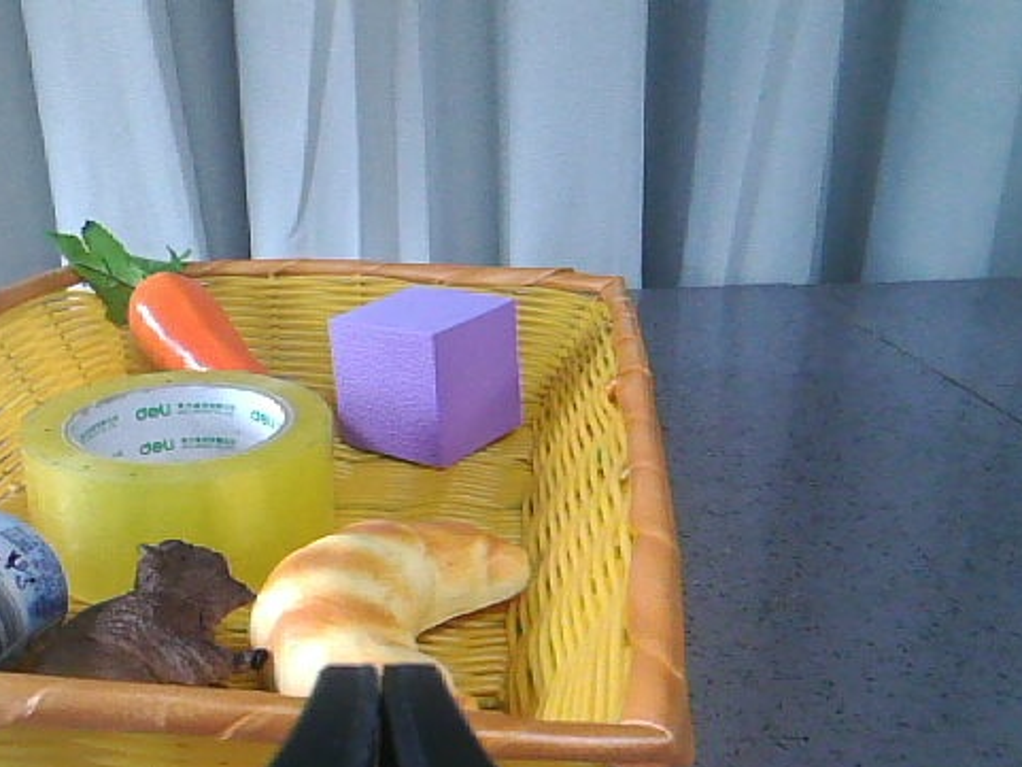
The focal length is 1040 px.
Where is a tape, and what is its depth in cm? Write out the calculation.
Position in the image: (103, 468)
Opposite edges: (28, 496), (333, 468)
Span in pixels = √((333 - 28)² + (496 - 468)²) = 306 px
Physical span ≈ 10.3 cm
Distance from the camera = focal length × physical span / span in pixels = 1040 × 10.3 / 306 = 35.0 cm
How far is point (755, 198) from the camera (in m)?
0.726
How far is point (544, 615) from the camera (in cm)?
30.8
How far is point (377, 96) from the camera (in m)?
0.683
